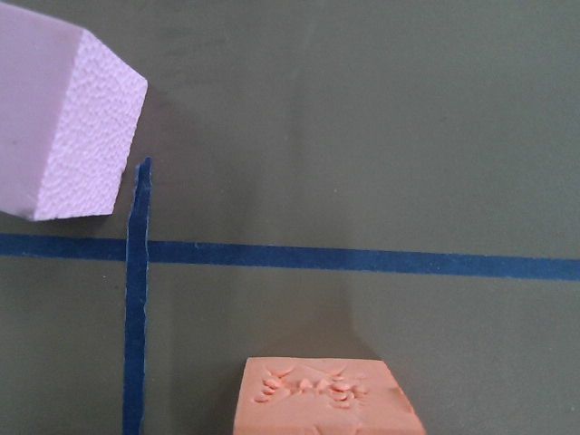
nearer of the spot at (277, 403) and the spot at (315, 122):
the spot at (277, 403)
point-to-point distance the spot at (238, 224)–the spot at (559, 355):
16 centimeters
the spot at (189, 68) depth:
19 centimeters
camera depth of the spot at (559, 355):
20 centimeters
the spot at (238, 224) depth:
19 centimeters
the spot at (165, 182) to the spot at (315, 122) straight line:
7 centimeters
distance from camera to the spot at (91, 345):
19 centimeters
